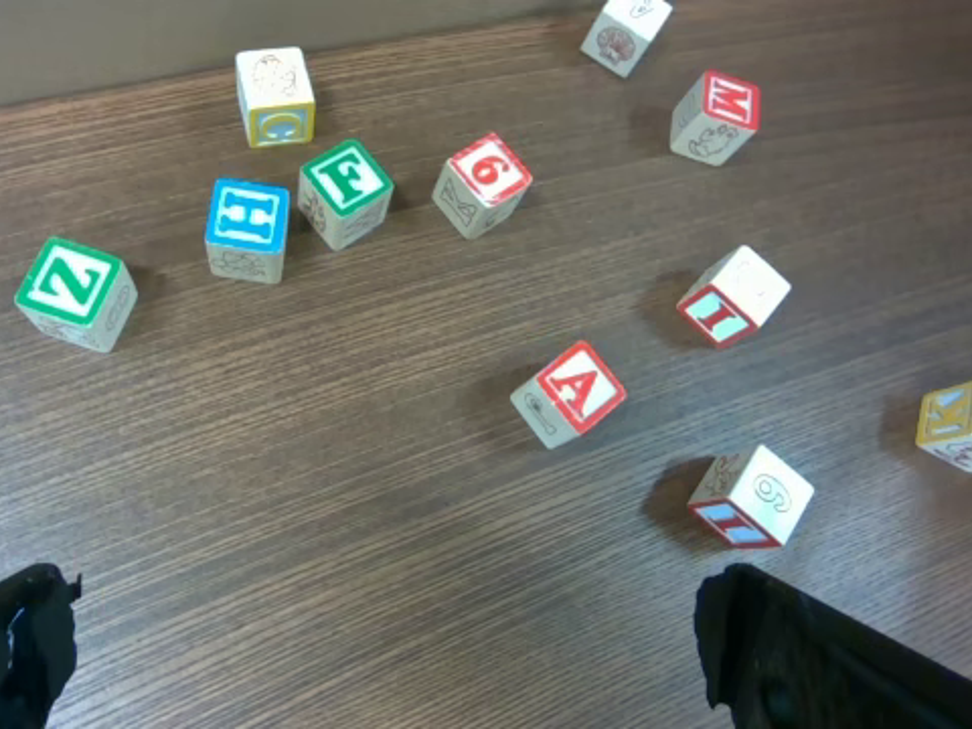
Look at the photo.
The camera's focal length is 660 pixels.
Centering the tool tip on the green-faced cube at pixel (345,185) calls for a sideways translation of 22 millimeters to the left.
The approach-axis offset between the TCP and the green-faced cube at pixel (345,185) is 211 millimeters.
